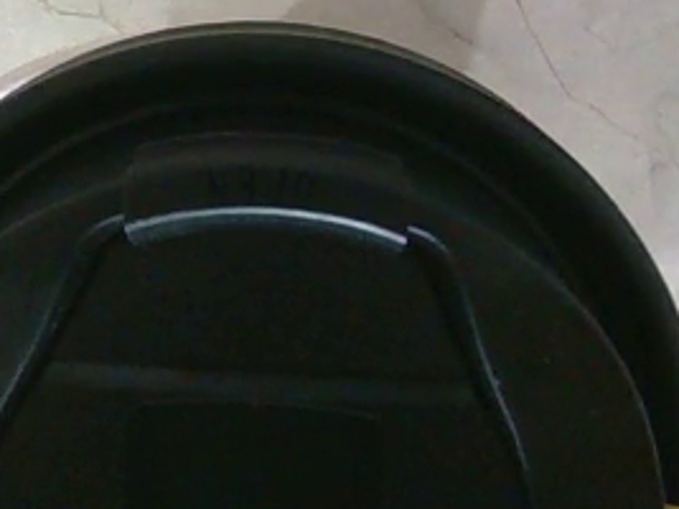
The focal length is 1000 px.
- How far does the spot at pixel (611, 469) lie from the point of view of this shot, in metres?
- 0.085 metres.
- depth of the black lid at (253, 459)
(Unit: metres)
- 0.081 metres.
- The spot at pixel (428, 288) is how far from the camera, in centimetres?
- 8.0 centimetres.
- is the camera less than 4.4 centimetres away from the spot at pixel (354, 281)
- No.
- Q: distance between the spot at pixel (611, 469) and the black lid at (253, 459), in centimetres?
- 2.9 centimetres.
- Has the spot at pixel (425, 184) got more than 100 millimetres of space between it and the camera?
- No.
